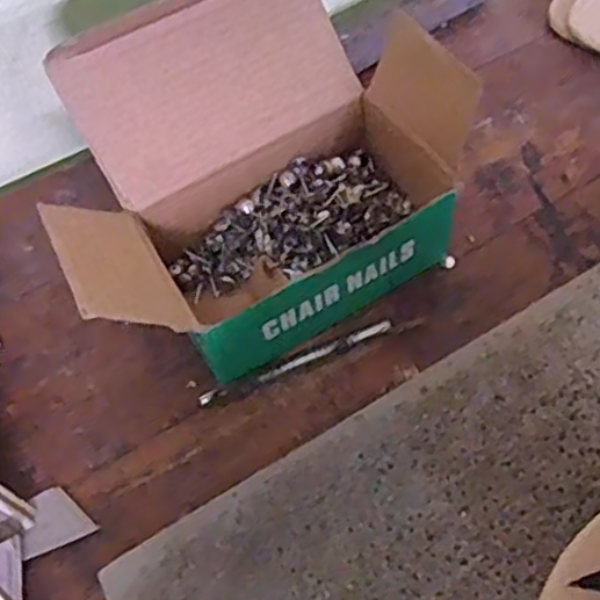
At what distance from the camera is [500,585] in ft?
0.874

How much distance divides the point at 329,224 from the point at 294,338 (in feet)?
0.185

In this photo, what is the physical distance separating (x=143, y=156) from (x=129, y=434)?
116 mm

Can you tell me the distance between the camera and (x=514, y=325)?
317 mm

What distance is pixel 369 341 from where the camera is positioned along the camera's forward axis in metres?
0.337

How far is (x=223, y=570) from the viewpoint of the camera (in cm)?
27.7

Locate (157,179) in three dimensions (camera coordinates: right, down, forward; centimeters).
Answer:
(-6.0, -5.1, 33.0)

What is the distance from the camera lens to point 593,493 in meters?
0.280

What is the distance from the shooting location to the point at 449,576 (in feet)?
0.883

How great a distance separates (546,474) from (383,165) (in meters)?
0.161

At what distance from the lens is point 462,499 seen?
0.283 m

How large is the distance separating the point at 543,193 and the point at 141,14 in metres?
0.201

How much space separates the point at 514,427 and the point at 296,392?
0.089 metres

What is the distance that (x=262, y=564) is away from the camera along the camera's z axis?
0.908 ft

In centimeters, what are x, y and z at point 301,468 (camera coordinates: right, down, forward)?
(0.0, 6.3, 29.3)

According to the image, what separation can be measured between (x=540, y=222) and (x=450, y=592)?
0.587ft

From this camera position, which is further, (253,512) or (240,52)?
(240,52)

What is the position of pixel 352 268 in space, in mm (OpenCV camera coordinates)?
(21, -13, 321)

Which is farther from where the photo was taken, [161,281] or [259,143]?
[259,143]

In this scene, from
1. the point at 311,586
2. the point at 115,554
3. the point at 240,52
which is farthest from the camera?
the point at 240,52

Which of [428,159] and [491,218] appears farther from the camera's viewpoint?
[491,218]

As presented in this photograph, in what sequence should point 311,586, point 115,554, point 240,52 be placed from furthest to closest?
point 240,52 > point 115,554 > point 311,586

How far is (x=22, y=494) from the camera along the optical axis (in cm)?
31.4
